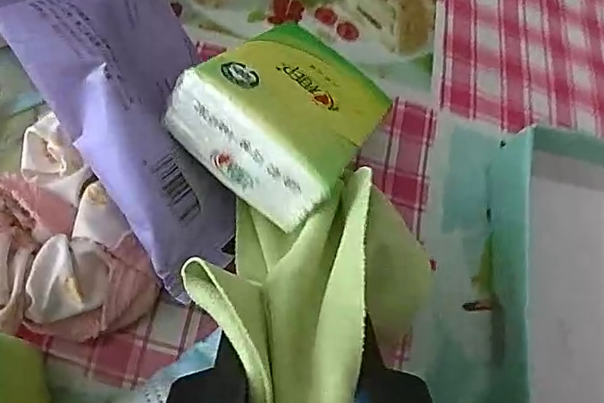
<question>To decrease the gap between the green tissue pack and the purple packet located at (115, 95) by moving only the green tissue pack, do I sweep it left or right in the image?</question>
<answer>Left</answer>
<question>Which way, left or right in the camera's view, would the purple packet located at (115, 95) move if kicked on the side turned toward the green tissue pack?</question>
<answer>Left</answer>
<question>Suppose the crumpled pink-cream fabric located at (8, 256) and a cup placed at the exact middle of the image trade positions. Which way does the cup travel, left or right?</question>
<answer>Left</answer>
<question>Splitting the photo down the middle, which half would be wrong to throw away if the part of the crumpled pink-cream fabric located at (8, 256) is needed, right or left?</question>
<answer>Left</answer>
